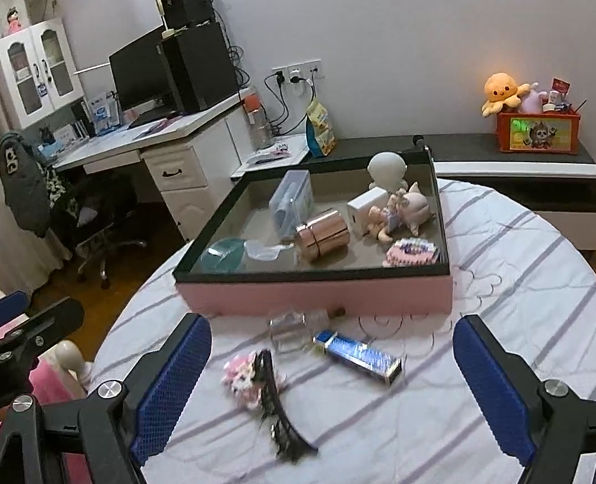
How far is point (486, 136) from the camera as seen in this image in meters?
1.193

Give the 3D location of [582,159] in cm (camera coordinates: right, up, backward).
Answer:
(99.7, 28.4, -88.3)

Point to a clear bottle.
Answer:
(289,330)

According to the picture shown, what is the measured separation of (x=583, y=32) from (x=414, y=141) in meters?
0.876

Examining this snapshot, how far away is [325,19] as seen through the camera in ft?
3.941

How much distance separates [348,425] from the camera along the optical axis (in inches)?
8.89

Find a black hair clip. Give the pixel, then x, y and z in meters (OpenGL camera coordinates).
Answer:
[283, 420], at (-0.013, -0.129, -0.227)

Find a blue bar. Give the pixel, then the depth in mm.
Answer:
[358, 356], 262 mm

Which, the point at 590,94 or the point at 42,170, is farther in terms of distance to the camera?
the point at 42,170

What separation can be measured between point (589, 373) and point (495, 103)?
3.659 ft

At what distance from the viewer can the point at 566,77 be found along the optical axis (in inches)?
36.64

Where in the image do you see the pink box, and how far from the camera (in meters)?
(314, 297), 0.305 meters

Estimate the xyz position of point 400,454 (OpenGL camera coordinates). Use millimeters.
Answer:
(66, -145, -194)

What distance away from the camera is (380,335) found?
285mm

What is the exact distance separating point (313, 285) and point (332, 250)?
0.315 feet

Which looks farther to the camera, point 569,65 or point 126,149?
point 126,149

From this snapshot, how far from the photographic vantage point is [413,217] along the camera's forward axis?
367 millimetres

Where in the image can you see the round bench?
[392,470]

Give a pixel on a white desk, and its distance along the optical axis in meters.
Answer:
(180, 146), 1.213 meters

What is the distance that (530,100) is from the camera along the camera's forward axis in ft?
3.037

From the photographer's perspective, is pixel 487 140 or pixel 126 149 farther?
pixel 126 149

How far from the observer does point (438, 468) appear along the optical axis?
177 millimetres

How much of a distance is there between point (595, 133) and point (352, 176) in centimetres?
132.1
